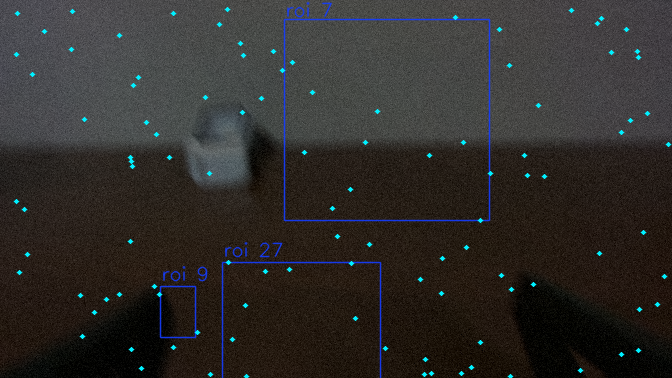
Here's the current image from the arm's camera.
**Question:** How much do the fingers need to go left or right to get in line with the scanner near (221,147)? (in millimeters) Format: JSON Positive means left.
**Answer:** {"left_mm": 159}

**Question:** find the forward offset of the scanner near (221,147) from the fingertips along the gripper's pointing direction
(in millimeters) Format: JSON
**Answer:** {"answer_mm": 386}

